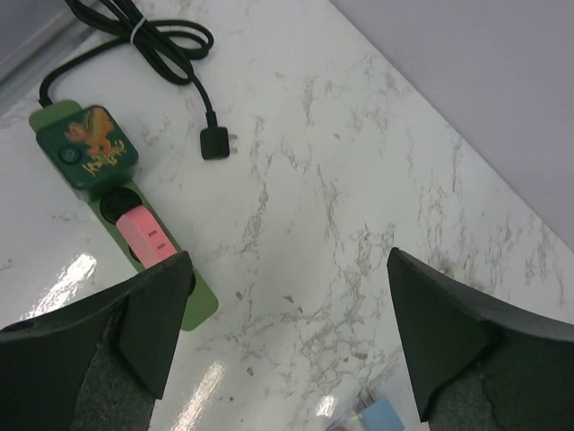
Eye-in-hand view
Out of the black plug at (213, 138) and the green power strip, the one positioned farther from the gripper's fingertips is the black plug.
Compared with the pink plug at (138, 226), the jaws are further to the right in the image.
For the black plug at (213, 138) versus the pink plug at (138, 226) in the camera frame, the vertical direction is up.
